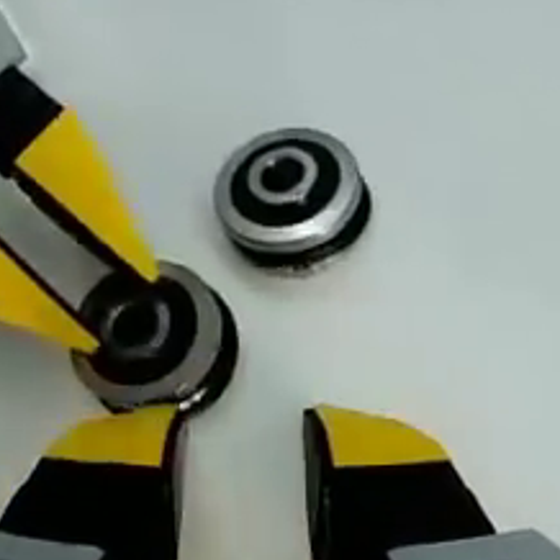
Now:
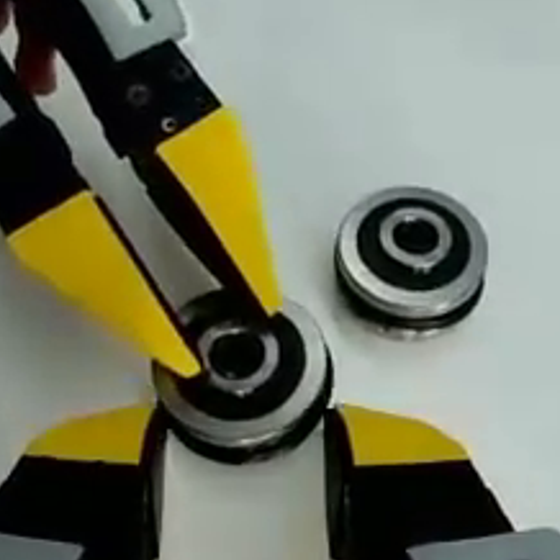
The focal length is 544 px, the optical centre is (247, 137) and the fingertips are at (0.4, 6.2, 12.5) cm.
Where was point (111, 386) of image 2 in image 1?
[55, 383]
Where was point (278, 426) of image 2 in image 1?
[188, 381]
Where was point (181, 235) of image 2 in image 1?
[68, 233]
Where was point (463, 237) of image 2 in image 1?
[331, 163]
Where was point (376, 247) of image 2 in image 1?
[248, 196]
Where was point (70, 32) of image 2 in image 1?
out of view
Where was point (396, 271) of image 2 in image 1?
[271, 211]
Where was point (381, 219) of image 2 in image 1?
[248, 169]
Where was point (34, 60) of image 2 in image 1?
out of view
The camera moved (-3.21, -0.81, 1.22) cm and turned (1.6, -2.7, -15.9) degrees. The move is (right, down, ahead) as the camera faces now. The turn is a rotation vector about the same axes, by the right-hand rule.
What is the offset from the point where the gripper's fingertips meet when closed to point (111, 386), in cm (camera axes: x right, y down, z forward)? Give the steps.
In image 1: (55, 383)
Lens distortion: too large to triangulate
Depth ≈ 13.3 cm
Right of the camera ≈ -3.7 cm
Down from the camera ≈ 6.7 cm
Offset = (right, down, depth) − fingertips = (-3.7, 6.7, 13.3) − (0.4, 6.2, 12.5) = (-4.1, 0.5, 0.8) cm
Between the fingers? maybe
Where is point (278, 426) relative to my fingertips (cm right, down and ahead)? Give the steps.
In image 1: (188, 381)
Lens distortion: too large to triangulate
Depth ≈ 10.9 cm
Right of the camera ≈ 0.7 cm
Down from the camera ≈ 6.4 cm
Offset = (right, down, depth) − fingertips = (0.7, 6.4, 10.9) − (0.4, 6.2, 12.5) = (0.3, 0.2, -1.6) cm
Between the fingers? yes
